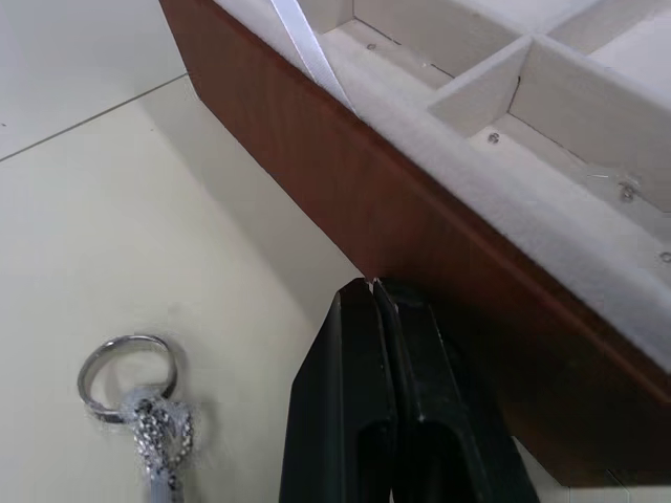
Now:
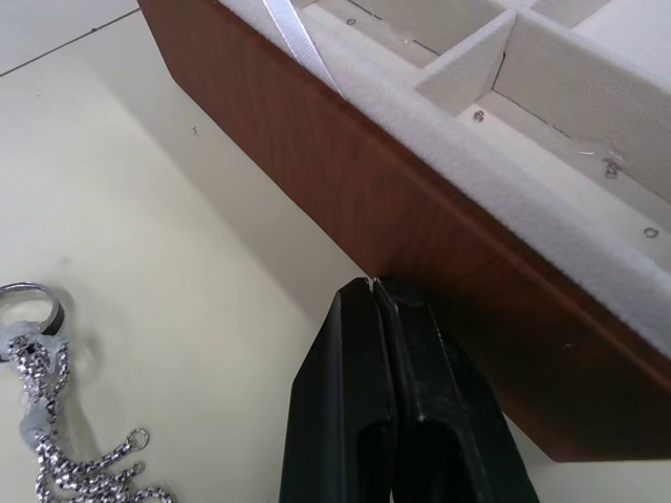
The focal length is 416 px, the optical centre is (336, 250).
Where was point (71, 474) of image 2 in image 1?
out of view
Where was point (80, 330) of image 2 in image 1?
[201, 399]
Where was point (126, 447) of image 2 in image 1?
out of view
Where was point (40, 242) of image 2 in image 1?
[161, 300]
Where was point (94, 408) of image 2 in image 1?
[216, 488]
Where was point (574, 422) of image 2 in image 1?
on the gripper
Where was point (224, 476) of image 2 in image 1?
out of view
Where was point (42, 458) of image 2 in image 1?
out of view
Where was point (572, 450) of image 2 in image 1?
on the gripper
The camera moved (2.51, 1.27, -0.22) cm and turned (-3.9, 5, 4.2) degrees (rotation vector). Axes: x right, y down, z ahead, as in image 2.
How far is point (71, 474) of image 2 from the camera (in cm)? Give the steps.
Match in image 1: out of view, so can't triangulate
Depth by eye: about 8.9 cm
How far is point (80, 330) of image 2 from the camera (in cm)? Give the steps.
Match in image 1: (201, 399)
Lens distortion: small
Without the rotation = (201, 399) rotated by (3.9, -5, -4.2) degrees = (174, 383)
Disparity in x = 174 - 80 = 94 px
Pixels from centre = 174 - 336 = -162 px
Depth = (focal length * move right - pixels from centre * move ahead) / disparity = (416 * 2.51 - (-162) * (-0.22)) / 94 = (1044.16 - 35.64) / 94 = 1008.52 / 94 = 10.7 cm
